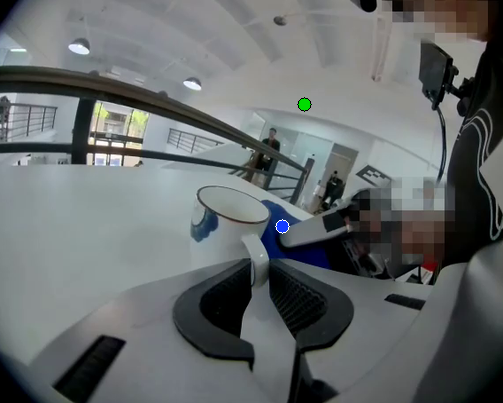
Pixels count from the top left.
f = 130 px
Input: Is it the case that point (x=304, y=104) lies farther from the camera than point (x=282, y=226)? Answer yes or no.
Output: yes
